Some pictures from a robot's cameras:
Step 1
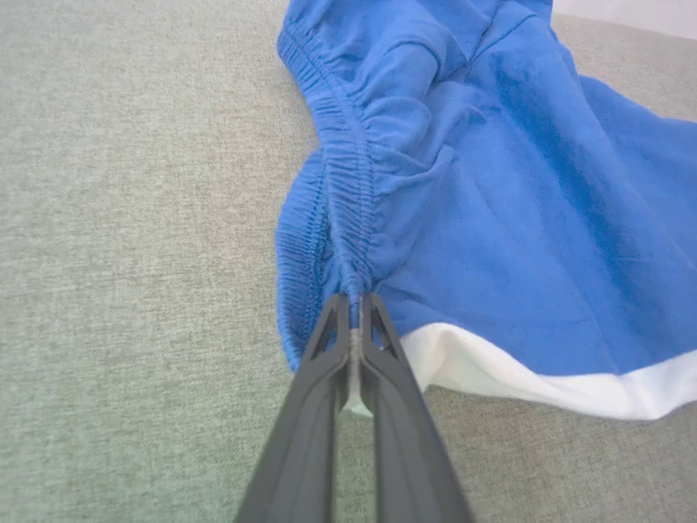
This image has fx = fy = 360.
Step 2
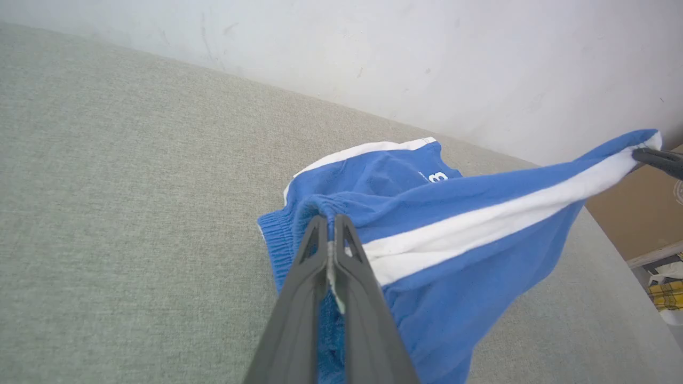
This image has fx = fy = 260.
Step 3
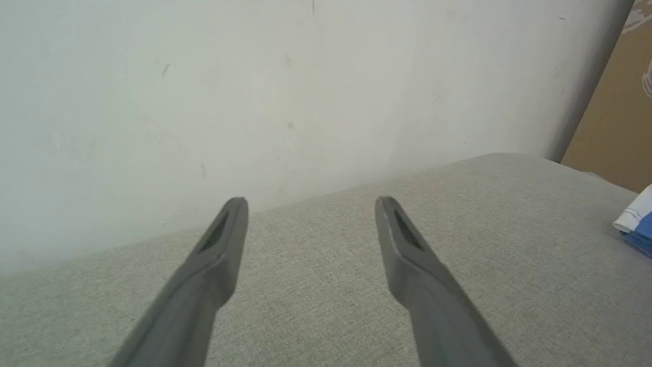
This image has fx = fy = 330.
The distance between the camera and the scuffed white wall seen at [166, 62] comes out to 13.2 inches.
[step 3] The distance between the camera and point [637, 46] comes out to 29.1 inches.
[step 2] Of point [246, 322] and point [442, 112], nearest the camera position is point [246, 322].
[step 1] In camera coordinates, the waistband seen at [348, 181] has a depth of 4.8 inches.
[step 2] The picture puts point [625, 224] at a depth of 31.6 inches.
